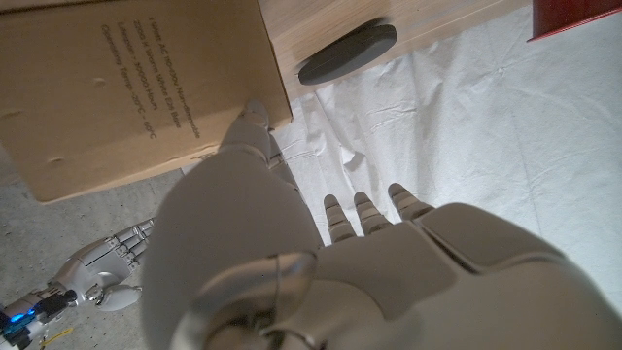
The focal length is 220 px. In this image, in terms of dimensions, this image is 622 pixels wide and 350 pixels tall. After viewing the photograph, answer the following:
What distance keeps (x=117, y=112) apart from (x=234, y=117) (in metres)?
0.062

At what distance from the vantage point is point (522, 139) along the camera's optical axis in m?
0.547

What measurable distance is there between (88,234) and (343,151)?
87.7 centimetres

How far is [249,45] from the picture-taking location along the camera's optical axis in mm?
141

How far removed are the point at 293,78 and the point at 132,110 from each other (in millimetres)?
348

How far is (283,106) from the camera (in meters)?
0.152

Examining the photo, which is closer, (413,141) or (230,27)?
(230,27)

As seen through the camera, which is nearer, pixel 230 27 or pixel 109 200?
pixel 230 27

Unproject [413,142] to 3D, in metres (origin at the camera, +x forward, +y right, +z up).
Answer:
(0.654, 0.309, 0.121)

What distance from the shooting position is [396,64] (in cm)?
61.6

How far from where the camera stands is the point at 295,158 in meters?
0.821

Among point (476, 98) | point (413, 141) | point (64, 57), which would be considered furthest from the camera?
point (413, 141)

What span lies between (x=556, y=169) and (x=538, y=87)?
19.5 cm

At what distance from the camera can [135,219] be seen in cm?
83.2

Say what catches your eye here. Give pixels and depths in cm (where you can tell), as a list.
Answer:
- cup [578,18]
- box [127,88]: 12.1 cm

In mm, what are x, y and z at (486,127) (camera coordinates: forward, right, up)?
(567, 460, 141)

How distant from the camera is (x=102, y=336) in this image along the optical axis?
2.284 feet

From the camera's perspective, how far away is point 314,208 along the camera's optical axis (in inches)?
34.16
